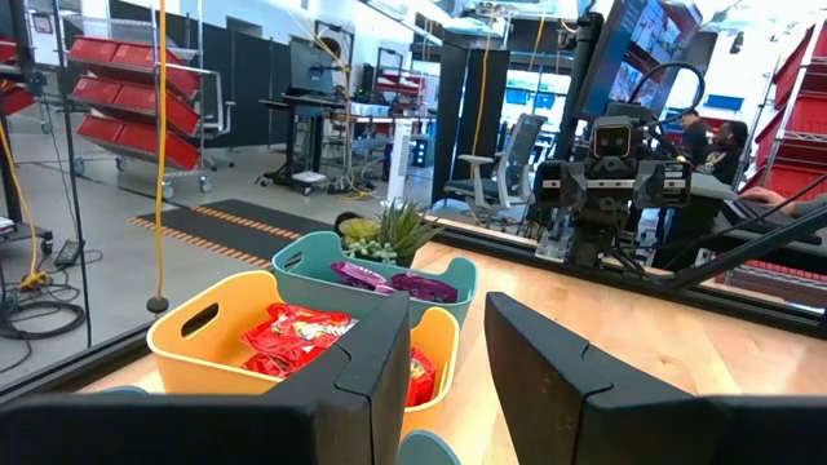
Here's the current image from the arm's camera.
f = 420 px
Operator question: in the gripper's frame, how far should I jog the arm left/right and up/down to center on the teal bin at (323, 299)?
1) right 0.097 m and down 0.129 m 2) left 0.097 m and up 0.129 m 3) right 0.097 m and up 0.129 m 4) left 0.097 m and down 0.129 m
4
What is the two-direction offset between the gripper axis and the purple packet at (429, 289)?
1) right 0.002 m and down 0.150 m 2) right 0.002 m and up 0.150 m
1
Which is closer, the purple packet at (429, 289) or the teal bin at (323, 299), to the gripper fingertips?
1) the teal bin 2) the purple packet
1
